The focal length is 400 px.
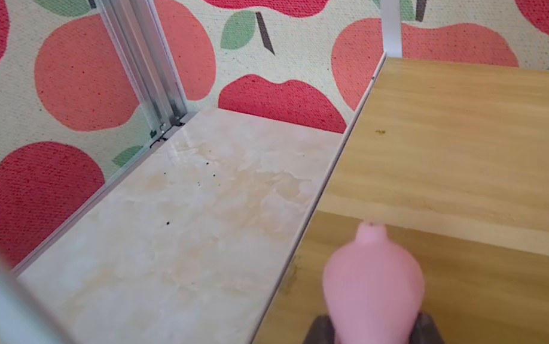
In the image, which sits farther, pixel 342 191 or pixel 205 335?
pixel 205 335

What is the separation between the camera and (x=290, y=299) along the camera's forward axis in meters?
0.14

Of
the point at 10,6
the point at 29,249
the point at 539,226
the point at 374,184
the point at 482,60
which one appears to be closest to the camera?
the point at 539,226

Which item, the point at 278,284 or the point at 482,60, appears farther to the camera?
the point at 482,60

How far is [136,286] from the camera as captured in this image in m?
0.37

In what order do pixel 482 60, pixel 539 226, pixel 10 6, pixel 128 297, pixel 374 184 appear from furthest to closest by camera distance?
pixel 10 6 → pixel 128 297 → pixel 482 60 → pixel 374 184 → pixel 539 226

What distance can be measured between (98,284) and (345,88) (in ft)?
0.88

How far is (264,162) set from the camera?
441mm

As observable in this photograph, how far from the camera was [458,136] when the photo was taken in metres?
0.17

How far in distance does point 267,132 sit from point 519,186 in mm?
353

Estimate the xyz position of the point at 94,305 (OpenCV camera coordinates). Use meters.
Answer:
(-0.130, 0.091, 0.367)

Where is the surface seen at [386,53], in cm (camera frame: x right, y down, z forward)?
(6.8, -6.8, 23.2)

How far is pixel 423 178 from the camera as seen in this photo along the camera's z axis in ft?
0.52

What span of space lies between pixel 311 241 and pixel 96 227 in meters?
0.33

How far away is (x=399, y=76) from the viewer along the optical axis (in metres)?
0.21

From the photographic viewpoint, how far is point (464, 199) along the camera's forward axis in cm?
14.6

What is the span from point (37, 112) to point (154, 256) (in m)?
0.20

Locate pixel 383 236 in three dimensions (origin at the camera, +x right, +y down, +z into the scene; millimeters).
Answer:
(26, 14, 94)

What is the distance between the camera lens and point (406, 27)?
342 mm

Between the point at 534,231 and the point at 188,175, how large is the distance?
36.8 cm

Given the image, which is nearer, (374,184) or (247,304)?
(374,184)

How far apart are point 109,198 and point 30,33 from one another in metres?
0.17

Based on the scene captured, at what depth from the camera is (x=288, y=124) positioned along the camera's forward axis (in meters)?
0.48
